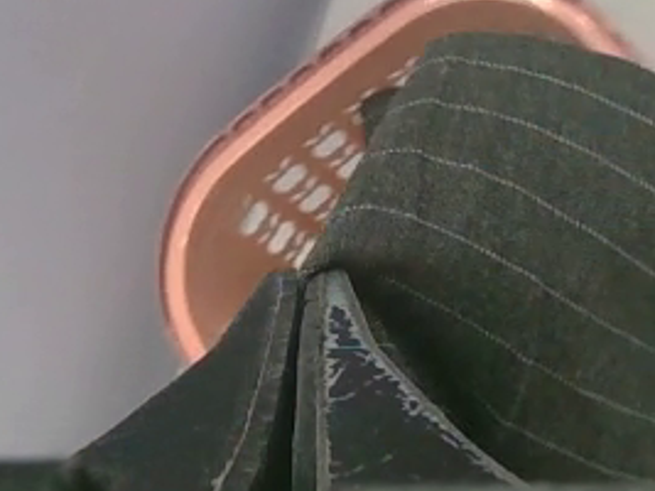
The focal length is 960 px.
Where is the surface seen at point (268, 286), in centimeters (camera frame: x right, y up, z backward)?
(-0.8, -0.5, -13.4)

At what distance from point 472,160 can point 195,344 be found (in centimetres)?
22.3

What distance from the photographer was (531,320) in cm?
16.0

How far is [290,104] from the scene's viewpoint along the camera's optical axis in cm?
37.2

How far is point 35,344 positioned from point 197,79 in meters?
0.176

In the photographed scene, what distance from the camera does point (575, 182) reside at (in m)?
0.165

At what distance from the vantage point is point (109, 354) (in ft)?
1.846

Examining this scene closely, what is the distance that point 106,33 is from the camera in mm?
494

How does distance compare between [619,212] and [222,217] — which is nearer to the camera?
[619,212]

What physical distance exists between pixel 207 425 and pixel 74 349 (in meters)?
0.469

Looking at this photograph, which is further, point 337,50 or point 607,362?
point 337,50

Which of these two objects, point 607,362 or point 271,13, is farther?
point 271,13

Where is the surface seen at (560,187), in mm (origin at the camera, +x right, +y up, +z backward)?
(40, 10, -164)

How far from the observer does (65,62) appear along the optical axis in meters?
0.474

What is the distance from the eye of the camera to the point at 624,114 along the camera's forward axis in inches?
6.57

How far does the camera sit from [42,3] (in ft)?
1.488

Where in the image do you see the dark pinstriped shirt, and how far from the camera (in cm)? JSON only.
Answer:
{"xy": [641, 239], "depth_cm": 16.6}

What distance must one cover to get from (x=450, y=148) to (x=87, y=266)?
1.292 feet
